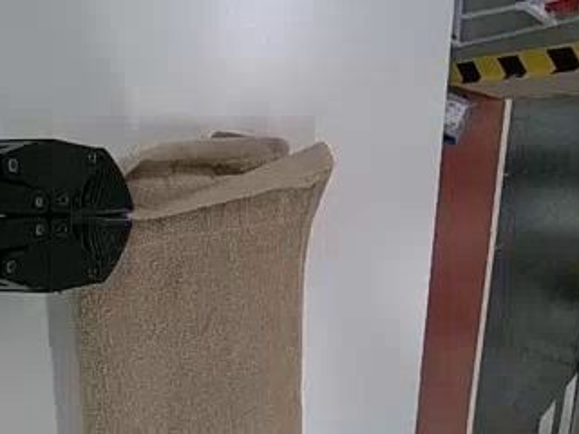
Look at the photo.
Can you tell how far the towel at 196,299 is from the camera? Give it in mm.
253
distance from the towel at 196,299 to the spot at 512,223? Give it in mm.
3316
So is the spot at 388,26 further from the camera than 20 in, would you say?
No
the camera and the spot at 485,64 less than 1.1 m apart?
No
